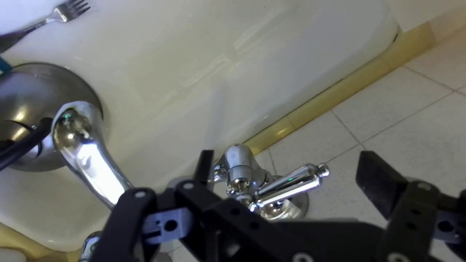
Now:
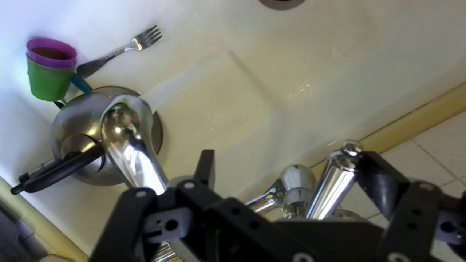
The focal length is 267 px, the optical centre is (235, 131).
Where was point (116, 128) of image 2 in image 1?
[69, 135]
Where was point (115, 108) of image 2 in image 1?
[66, 116]
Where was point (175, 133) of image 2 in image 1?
[116, 110]
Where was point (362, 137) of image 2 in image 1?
[293, 108]
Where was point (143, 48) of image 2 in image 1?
[69, 19]
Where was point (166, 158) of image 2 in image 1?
[109, 135]
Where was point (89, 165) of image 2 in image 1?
[26, 154]
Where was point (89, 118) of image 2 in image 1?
[14, 102]
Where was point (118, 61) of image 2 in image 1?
[39, 33]
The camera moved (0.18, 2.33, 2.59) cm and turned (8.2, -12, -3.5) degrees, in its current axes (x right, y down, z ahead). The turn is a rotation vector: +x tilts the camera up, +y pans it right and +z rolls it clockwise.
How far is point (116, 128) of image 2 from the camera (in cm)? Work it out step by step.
In image 1: (69, 135)
Lens distortion: small
Corrected for the turn = (69, 135) rotated by (-8.2, 12, 3.5) degrees = (136, 164)
Shift in y = 164 - 128 = 36 px
Pixels from centre = 164 - 131 = 33 px
Depth = (focal length * move down - pixels from centre * move ahead) / shift = (267 * 2.33 - 33 * 2.59) / 36 = (622.11 - 85.47) / 36 = 536.64 / 36 = 14.9 cm
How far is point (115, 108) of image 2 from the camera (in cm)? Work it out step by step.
In image 1: (66, 116)
Lens distortion: small
Corrected for the turn = (66, 116) rotated by (-8.2, 12, 3.5) degrees = (136, 146)
Shift in y = 146 - 108 = 38 px
Pixels from centre = 146 - 131 = 15 px
Depth = (focal length * move down - pixels from centre * move ahead) / shift = (267 * 2.33 - 15 * 2.59) / 38 = (622.11 - 38.85) / 38 = 583.26 / 38 = 15.3 cm
